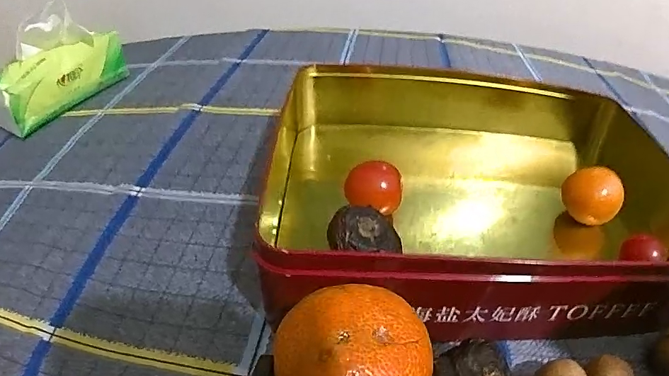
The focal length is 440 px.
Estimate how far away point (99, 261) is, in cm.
20.6
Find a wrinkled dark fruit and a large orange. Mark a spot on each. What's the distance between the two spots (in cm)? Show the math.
Wrinkled dark fruit: pixel (355, 226), depth ≈ 19.6 cm
Large orange: pixel (351, 348), depth ≈ 9.6 cm
Gap in the image plane ≈ 3.3 cm
Depth gap = 19.6 − 9.6 = 10.0 cm
Distance = √(gap in the image plane² + depth gap²) = √(3.3² + 10.0²) = 10.5 cm
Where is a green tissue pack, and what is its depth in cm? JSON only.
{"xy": [64, 64], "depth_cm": 30.9}
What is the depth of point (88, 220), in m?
0.23
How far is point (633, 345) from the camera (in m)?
0.18
